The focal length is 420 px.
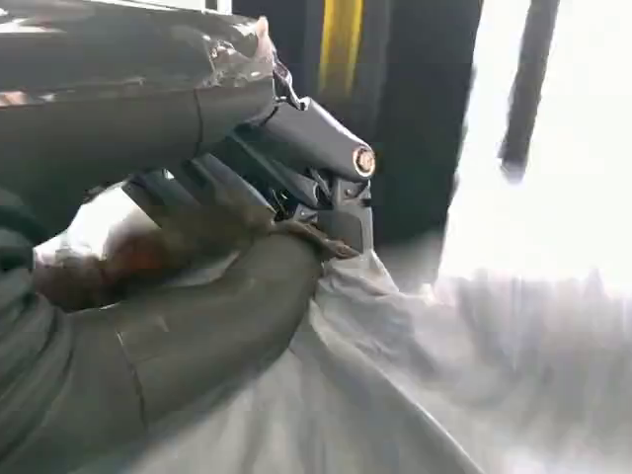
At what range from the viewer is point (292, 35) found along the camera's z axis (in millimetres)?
269

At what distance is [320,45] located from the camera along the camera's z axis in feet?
0.883

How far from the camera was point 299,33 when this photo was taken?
268mm

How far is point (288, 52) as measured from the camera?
273 mm
